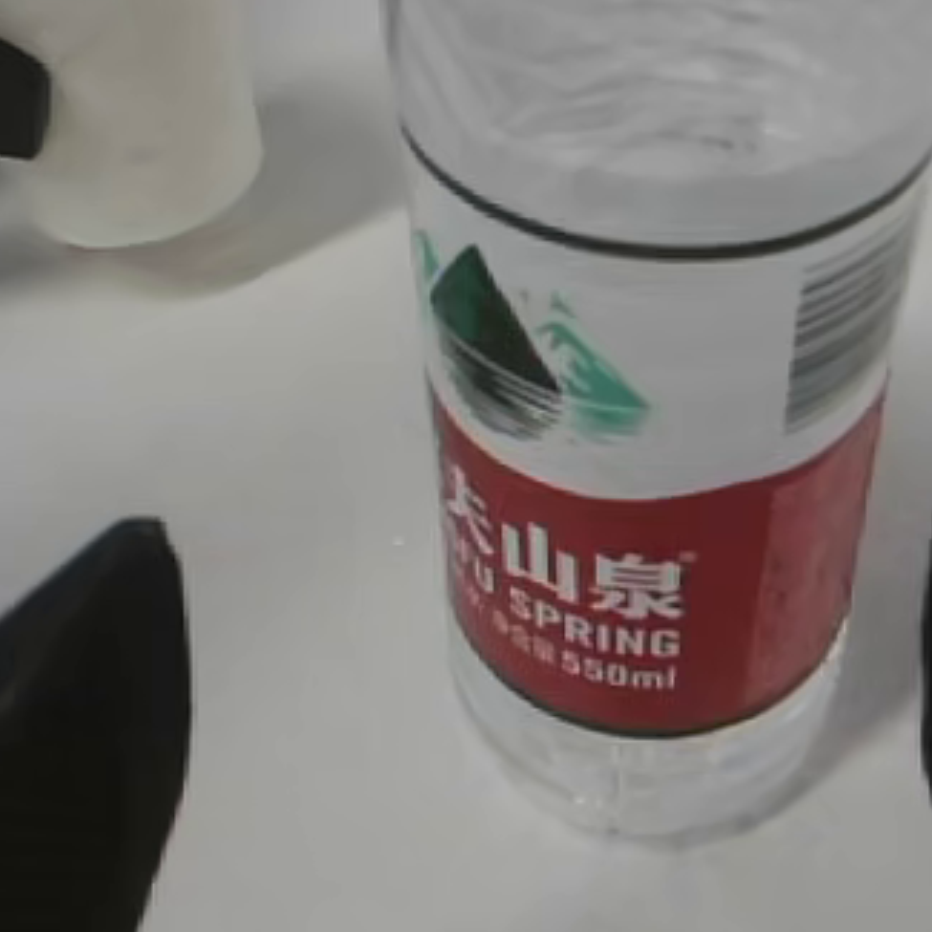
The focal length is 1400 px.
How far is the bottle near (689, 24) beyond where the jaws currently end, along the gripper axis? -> 3.0 centimetres.
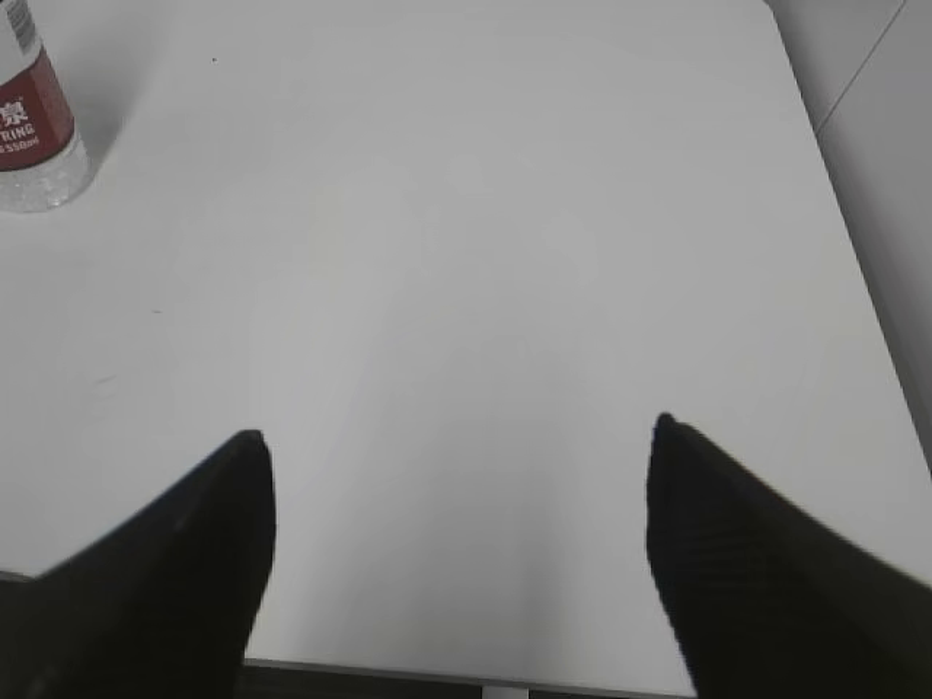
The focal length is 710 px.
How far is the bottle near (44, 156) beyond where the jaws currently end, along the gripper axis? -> 30.6 centimetres.
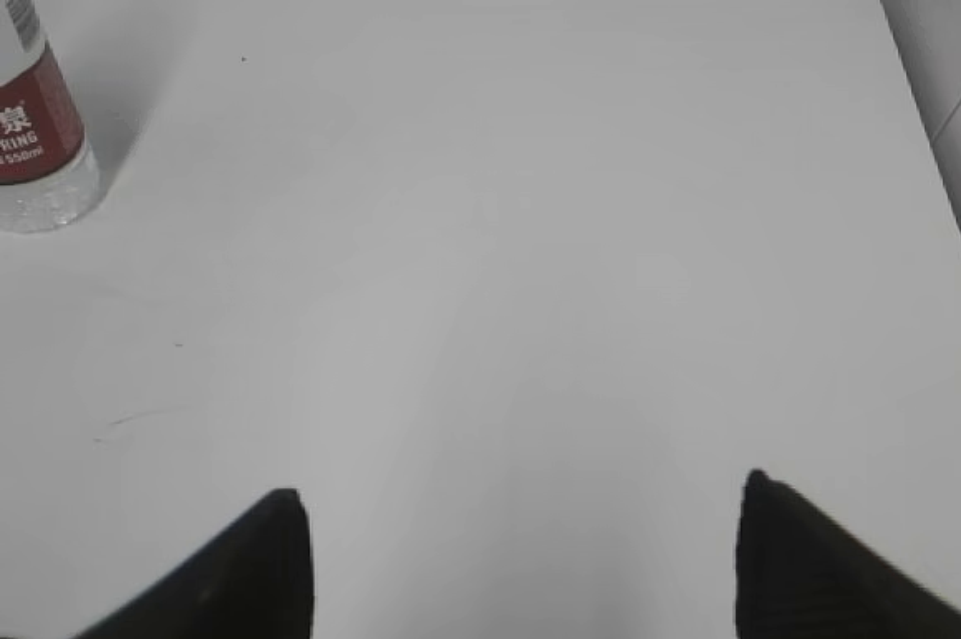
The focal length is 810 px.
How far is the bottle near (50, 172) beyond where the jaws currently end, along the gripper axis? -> 30.7 centimetres.
